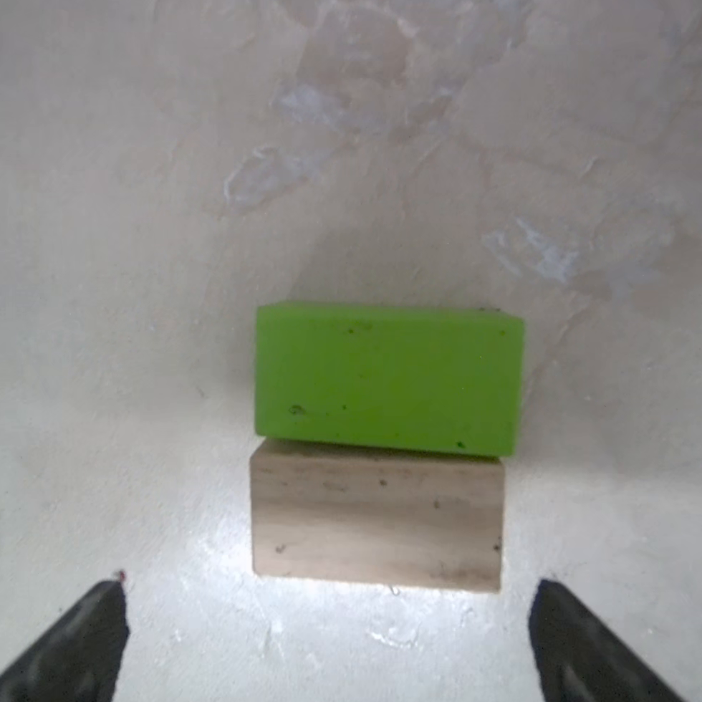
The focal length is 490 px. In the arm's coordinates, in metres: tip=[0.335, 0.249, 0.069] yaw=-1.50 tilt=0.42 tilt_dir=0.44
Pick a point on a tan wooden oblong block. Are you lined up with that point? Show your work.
Tan wooden oblong block: at (374, 523)
Where the gripper would land: (339, 558)
Gap right in the image ~ 0.009 m
Gap up in the image ~ 0.008 m
Image right, in the arm's axes = (cos(yaw), sin(yaw)) = (cos(-1.50), sin(-1.50)) = (0.071, -0.997)
Image up, in the arm's axes = (-sin(yaw), cos(yaw)) = (0.997, 0.071)
Move = gap right * image right + gap up * image up = 0.009 * (0.071, -0.997) + 0.008 * (0.997, 0.071) = (0.009, -0.008) m
Target = tip + move = (0.335, 0.249) + (0.009, -0.008) = (0.344, 0.241) m
Distance to move = sqrt(0.009**2 + (-0.008)**2) = 0.012 m
Lined up (within 0.02 m)? 0.012 < 0.02, so yes
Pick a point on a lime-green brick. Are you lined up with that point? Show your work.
Lime-green brick: at (387, 379)
Where the gripper would land: (339, 558)
Gap right in the image ~ 0.012 m
Gap up in the image ~ 0.041 m
Image right, in the arm's axes = (cos(yaw), sin(yaw)) = (cos(-1.50), sin(-1.50)) = (0.071, -0.997)
Image up, in the arm's axes = (-sin(yaw), cos(yaw)) = (0.997, 0.071)
Move = gap right * image right + gap up * image up = 0.012 * (0.071, -0.997) + 0.041 * (0.997, 0.071) = (0.042, -0.009) m
Target = tip + move = (0.335, 0.249) + (0.042, -0.009) = (0.377, 0.240) m
Distance to move = sqrt(0.042**2 + (-0.009)**2) = 0.043 m
Lined up (within 0.02 m)? 0.043 >= 0.02, so no
